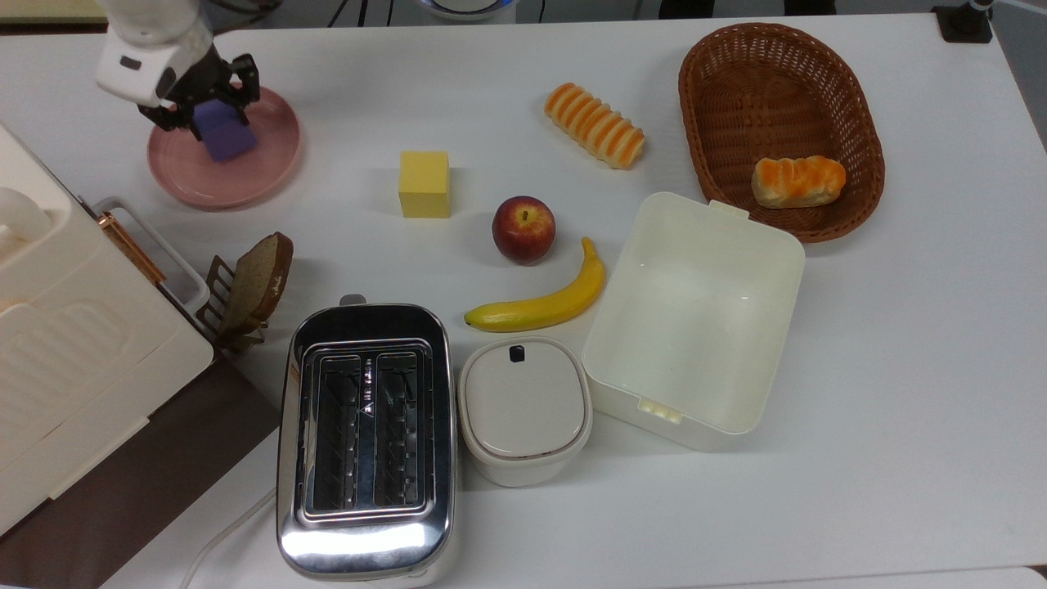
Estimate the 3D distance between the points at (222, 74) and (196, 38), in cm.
9.9
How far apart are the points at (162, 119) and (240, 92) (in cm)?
9.6
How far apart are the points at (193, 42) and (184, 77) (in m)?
0.055
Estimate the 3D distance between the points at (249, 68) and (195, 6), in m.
0.135
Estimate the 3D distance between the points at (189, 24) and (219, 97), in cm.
14.8
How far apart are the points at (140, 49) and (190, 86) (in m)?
0.077
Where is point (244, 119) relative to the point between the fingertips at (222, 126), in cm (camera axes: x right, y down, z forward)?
3.3, -0.7, -0.9
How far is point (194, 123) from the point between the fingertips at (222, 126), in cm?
4.2
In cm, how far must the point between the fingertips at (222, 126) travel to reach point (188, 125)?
5.6
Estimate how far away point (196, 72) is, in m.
0.779
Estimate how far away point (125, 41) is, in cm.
71.1
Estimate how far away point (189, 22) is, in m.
0.719
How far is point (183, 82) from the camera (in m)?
0.783
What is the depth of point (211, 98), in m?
0.864
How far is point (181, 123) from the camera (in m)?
0.881
